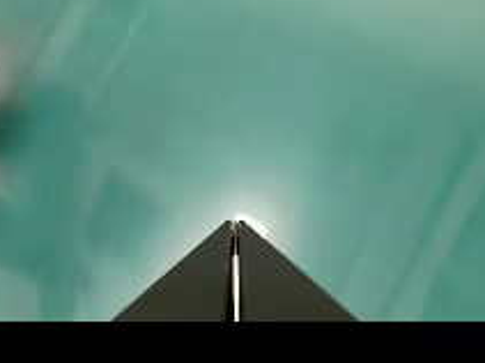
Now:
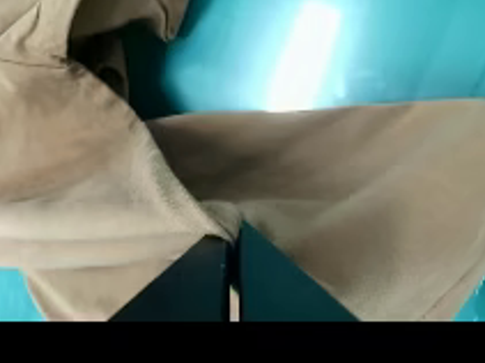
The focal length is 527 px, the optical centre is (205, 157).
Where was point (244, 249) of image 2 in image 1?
on the gripper
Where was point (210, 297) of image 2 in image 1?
on the gripper
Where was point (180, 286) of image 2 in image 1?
on the gripper
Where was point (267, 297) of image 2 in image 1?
on the gripper
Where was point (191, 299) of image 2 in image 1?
on the gripper
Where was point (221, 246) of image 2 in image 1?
on the gripper
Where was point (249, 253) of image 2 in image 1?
on the gripper
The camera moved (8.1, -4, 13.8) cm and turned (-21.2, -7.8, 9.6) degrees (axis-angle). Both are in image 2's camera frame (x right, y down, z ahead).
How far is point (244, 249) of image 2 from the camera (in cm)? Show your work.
Same point in image 1: it moves with the camera, so can't triangulate
Estimated depth ~ 14.4 cm
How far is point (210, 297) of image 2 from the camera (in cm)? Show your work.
Same point in image 1: it moves with the camera, so can't triangulate
Estimated depth ~ 11.5 cm
